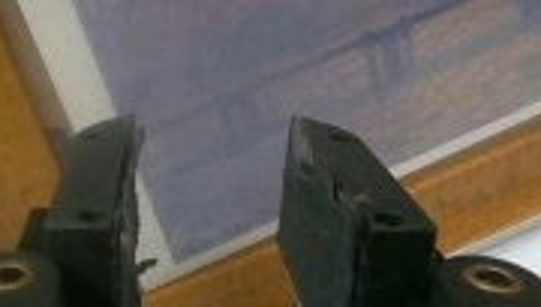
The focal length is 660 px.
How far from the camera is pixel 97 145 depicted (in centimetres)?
9.6

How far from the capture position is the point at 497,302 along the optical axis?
69mm

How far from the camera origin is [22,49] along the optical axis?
0.14 m

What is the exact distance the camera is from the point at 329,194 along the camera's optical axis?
8.6 centimetres

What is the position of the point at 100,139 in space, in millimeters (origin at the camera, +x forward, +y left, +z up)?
(100, 27, 2)

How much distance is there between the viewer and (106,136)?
0.332 ft

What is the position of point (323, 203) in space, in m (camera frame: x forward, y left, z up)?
(0.087, -0.006, -0.006)

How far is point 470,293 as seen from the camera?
70mm

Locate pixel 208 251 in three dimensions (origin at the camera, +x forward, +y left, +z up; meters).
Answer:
(0.193, 0.019, -0.029)

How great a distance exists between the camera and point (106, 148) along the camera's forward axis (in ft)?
0.31

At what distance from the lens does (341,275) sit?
0.08 m

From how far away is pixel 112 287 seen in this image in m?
0.08
